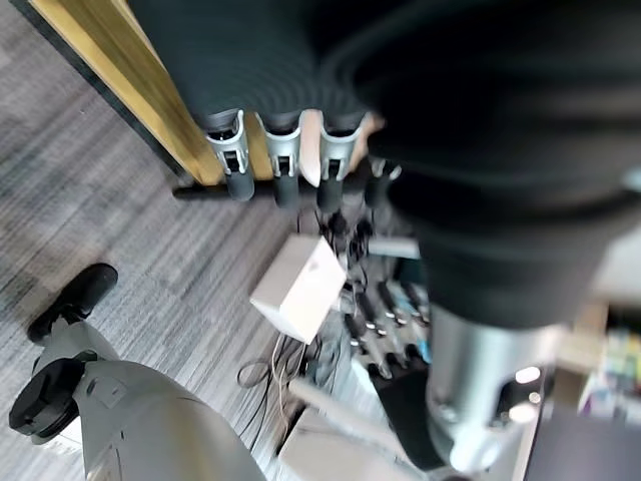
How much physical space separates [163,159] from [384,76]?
734mm

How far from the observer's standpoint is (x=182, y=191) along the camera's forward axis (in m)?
0.706

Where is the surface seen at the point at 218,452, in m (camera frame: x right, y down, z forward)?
(-0.066, 0.119, 0.191)

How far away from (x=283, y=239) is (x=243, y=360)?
0.376 meters

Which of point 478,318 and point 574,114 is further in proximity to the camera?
point 478,318

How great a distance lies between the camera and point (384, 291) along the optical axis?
287 mm

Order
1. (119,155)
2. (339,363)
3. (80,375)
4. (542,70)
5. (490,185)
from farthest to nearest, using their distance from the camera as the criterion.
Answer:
1. (339,363)
2. (119,155)
3. (80,375)
4. (490,185)
5. (542,70)

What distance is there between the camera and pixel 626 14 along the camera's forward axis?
0.200 feet

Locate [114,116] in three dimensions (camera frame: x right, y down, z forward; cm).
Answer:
(-41.9, -28.0, 61.2)

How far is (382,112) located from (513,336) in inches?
4.27

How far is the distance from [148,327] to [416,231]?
0.753 metres

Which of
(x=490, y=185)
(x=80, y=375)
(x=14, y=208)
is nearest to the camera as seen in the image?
(x=490, y=185)

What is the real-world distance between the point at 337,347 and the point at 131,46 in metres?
1.081

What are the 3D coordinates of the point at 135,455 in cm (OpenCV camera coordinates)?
(-11.4, 11.8, 18.5)

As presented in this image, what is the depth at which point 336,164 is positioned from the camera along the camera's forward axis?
0.177m

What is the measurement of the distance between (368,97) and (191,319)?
800 mm

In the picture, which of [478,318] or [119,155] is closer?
[478,318]

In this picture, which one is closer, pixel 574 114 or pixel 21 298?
pixel 574 114

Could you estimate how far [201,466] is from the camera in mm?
177

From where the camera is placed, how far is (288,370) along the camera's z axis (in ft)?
3.462

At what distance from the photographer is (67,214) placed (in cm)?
57.9

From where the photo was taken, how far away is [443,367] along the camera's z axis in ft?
0.563

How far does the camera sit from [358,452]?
3.314 feet
